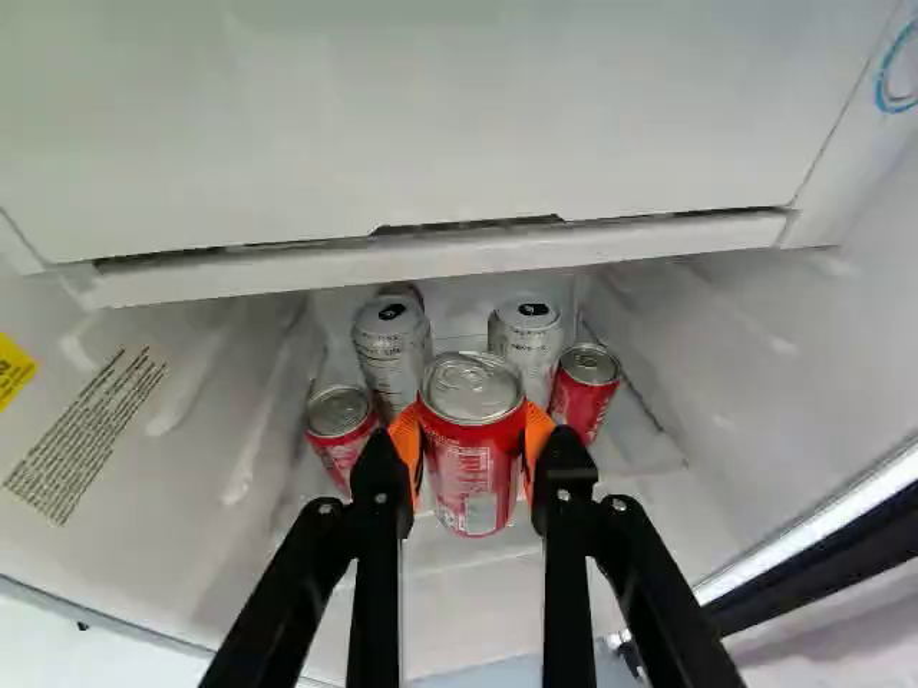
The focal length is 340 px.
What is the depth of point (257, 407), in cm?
29.0
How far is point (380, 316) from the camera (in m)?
0.27
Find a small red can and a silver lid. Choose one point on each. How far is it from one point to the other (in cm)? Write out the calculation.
Small red can: pixel (342, 422), depth ≈ 26.6 cm
Silver lid: pixel (474, 387), depth ≈ 16.7 cm
Offset in the image plane ≈ 10.9 cm
Depth offset = 26.6 - 16.7 = 9.9 cm
Distance = √(offset in the image plane² + depth offset²) = √(10.9² + 9.9²) = 14.7 cm
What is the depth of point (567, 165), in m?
0.13
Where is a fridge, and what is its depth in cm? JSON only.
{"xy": [722, 400], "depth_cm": 29.1}
